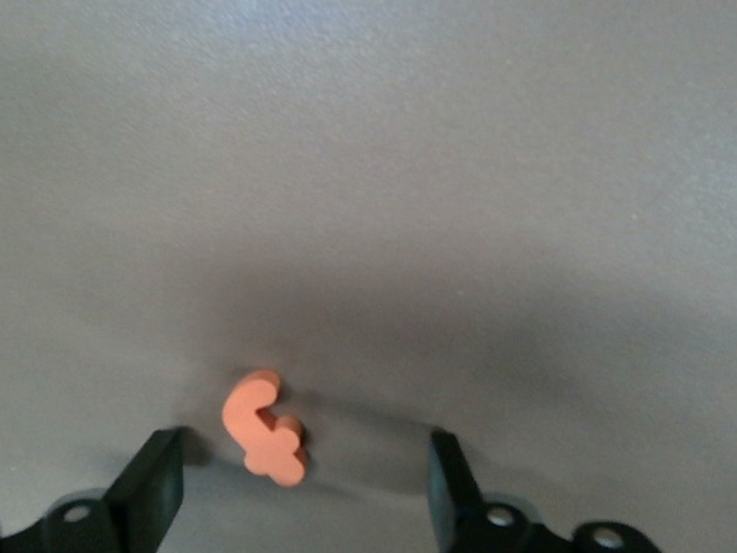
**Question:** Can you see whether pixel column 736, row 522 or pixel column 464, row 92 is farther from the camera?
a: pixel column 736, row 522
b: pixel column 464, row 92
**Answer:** a: pixel column 736, row 522

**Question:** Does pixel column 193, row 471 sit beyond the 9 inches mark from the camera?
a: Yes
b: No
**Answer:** b: No

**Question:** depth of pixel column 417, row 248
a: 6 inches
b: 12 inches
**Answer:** a: 6 inches

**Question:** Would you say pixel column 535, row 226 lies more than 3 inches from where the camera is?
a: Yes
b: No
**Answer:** a: Yes

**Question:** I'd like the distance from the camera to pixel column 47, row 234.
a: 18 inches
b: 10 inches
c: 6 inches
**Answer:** c: 6 inches

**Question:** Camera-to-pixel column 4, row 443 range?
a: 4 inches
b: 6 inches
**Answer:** b: 6 inches

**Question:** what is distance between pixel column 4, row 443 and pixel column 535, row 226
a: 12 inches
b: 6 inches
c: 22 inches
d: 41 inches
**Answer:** b: 6 inches

